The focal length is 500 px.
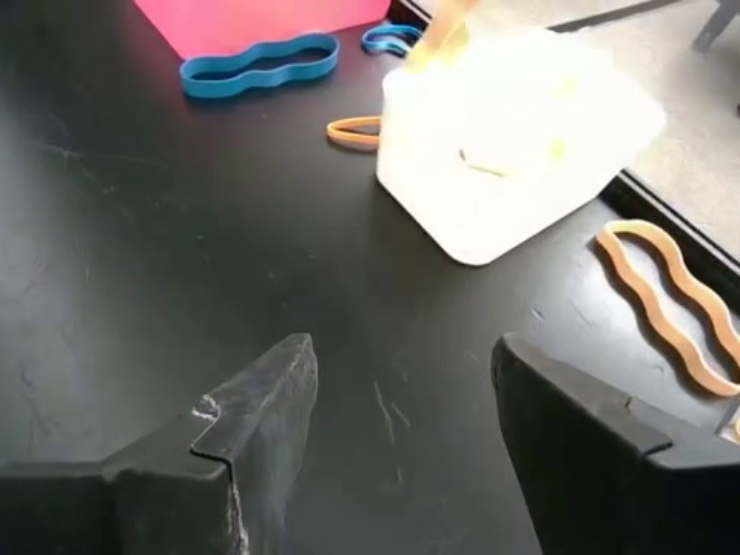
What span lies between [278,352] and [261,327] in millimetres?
230

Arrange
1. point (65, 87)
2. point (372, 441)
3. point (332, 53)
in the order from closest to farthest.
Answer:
1. point (372, 441)
2. point (65, 87)
3. point (332, 53)

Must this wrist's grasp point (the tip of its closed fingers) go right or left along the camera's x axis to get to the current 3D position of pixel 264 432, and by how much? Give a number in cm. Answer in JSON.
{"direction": "left", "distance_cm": 2.4}

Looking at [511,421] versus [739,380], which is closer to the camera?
[511,421]

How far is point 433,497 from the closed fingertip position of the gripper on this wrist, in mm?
196

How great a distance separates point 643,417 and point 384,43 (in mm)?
514

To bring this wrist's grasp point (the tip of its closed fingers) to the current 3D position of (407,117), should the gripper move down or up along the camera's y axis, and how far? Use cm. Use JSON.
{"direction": "up", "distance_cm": 12.4}

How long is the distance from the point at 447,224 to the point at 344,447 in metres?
0.167

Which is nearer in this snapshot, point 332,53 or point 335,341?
point 335,341

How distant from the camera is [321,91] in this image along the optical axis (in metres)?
0.461

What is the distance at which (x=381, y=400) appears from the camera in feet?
0.986

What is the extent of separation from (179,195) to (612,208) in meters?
0.358

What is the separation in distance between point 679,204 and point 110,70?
1.948 meters

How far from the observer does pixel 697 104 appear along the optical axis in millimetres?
2249

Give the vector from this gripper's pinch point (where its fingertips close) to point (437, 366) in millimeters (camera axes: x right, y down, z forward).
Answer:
(33, 38, 211)

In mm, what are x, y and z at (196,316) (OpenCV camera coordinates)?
(-108, 24, 310)

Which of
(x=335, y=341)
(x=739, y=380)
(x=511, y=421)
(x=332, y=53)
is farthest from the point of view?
(x=332, y=53)

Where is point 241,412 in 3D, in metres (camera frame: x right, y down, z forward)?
(-0.018, 0.018, 0.068)

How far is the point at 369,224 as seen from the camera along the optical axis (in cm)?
37.8

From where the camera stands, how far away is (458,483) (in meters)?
0.281

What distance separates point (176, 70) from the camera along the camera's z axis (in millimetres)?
445

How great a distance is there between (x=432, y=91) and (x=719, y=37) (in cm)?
314.3

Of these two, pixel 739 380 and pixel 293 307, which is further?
pixel 739 380

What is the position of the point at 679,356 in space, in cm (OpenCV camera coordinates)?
(22.1, 5.7, 35.8)

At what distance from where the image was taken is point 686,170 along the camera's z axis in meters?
1.952

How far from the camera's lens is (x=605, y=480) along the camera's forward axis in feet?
0.218

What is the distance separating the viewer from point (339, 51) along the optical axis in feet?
1.653
